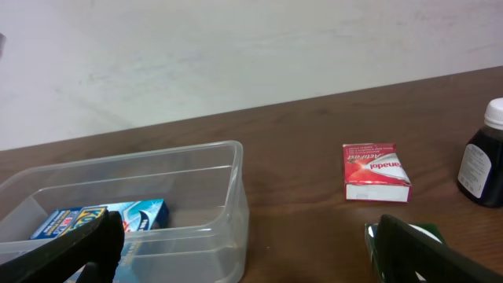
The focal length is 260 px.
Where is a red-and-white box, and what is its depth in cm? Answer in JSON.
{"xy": [376, 179], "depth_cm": 29.4}
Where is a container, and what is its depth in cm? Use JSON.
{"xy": [192, 251], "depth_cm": 21.0}
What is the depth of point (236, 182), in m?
0.239
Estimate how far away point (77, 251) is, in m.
0.071
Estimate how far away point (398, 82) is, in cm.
58.7
